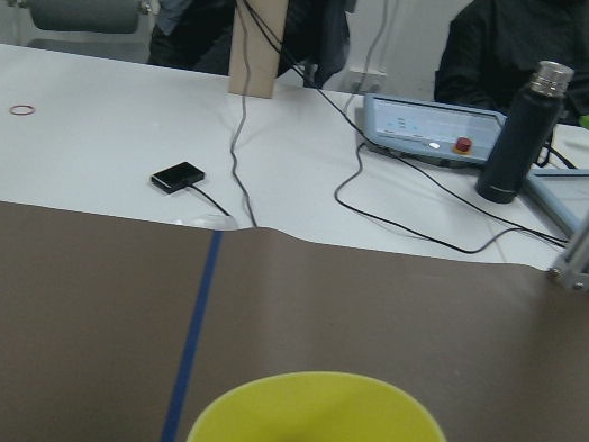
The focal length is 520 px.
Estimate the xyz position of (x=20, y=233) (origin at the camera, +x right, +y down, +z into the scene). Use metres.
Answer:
(-0.274, 0.012, 0.513)

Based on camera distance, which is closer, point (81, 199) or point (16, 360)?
point (16, 360)

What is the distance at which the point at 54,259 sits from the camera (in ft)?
1.614

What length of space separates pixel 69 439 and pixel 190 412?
3.36 inches

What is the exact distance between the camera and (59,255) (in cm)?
49.6

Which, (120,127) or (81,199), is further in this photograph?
(120,127)

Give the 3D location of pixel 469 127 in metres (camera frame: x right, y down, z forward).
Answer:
(0.344, -0.184, 1.045)

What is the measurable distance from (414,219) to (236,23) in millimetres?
536

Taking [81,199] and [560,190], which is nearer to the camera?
[81,199]

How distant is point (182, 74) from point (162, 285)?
78.8cm

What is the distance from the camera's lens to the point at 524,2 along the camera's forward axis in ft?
4.833

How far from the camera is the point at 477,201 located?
2.907 feet

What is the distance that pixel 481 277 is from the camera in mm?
565

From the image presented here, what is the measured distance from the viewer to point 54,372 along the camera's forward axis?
15.48 inches

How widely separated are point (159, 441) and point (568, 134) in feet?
3.593

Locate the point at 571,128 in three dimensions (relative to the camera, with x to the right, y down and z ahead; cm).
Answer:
(60.8, -20.2, 117.1)

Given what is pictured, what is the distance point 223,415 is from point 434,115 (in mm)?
997

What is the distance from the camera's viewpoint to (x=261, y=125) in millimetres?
1011

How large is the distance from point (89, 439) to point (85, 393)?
1.53 inches

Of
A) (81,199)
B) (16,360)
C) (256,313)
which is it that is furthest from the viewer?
(81,199)

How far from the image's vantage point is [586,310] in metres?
0.544

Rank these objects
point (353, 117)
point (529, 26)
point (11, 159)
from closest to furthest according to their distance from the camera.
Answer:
point (11, 159), point (353, 117), point (529, 26)

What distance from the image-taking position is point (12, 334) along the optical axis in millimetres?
415
